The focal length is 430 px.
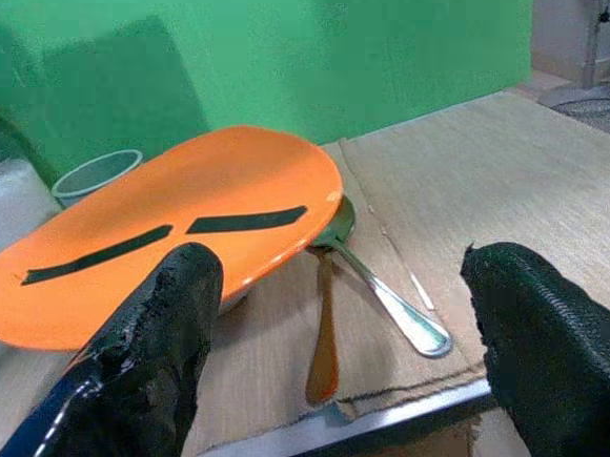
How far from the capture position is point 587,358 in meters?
0.062

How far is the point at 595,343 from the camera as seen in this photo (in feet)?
0.206

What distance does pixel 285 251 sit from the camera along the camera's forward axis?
199 mm

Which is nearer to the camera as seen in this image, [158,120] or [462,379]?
[462,379]

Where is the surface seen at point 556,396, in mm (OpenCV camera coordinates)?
(40, 27, 68)

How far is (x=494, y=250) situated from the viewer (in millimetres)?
91

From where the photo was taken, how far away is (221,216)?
27.5 centimetres

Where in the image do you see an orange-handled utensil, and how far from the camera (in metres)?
(323, 332), 0.266 metres

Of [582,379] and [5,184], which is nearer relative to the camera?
[582,379]

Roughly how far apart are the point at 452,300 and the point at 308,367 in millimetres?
96

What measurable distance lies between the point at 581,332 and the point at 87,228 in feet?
1.054

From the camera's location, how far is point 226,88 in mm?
455

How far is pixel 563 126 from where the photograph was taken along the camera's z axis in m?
0.396

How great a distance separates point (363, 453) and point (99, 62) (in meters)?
0.421

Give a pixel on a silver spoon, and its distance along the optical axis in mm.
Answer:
(383, 290), 280 mm

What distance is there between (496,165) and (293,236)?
243 millimetres

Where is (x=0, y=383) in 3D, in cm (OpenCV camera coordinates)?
(-21.6, 11.0, 31.2)

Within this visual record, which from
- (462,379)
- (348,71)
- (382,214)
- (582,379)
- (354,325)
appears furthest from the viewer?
(348,71)

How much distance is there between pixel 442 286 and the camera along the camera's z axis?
10.73 inches
